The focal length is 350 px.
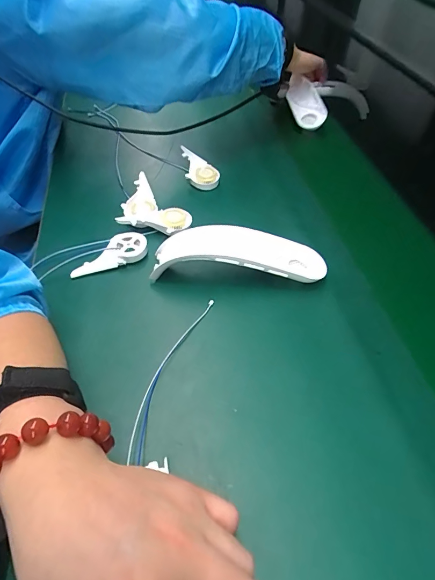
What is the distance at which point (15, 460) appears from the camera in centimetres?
19.2

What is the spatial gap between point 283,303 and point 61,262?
10.40 inches

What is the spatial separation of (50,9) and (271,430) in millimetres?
529

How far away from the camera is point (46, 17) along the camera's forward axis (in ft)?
1.394

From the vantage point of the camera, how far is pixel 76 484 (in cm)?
18.4

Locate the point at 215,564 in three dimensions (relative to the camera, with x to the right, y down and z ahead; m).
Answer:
(-0.001, 0.132, 0.171)

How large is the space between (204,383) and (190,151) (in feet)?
1.213

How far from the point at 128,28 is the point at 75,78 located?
99 millimetres

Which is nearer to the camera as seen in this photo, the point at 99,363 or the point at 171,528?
the point at 171,528

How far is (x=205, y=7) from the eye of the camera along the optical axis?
0.451 metres

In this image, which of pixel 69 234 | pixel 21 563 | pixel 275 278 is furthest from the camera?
pixel 69 234

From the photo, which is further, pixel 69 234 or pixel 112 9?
pixel 69 234

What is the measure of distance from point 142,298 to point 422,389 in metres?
0.296

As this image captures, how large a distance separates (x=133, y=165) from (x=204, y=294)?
0.326 meters

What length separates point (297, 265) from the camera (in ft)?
1.378

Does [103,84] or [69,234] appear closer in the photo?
[103,84]

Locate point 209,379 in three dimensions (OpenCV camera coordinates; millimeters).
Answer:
(-8, 87, 341)

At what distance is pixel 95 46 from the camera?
17.52 inches

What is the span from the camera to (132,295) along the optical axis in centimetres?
40.8

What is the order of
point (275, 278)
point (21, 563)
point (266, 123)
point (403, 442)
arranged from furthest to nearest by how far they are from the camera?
point (266, 123), point (275, 278), point (403, 442), point (21, 563)

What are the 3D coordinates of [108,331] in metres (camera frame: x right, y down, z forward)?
(-0.116, 0.044, 0.378)

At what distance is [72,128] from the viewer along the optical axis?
1.898 ft

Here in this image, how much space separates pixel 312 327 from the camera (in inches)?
14.63
